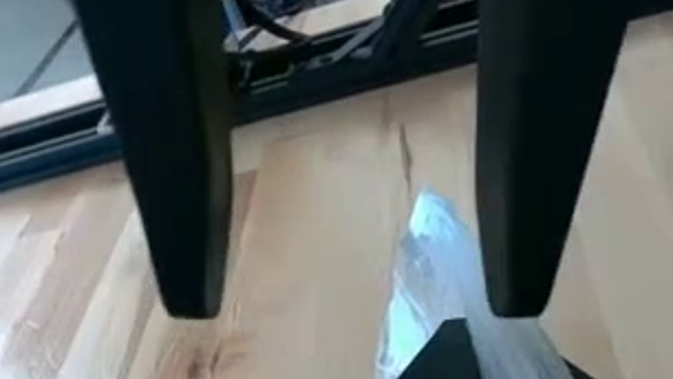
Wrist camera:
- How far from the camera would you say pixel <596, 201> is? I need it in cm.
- 33.8 cm
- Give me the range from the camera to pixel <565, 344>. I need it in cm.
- 27.7 cm
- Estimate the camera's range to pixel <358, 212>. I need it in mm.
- 399 mm
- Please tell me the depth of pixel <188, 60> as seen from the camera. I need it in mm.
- 74 mm
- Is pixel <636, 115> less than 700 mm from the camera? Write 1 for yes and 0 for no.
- 1
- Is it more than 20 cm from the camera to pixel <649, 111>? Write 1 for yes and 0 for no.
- 1
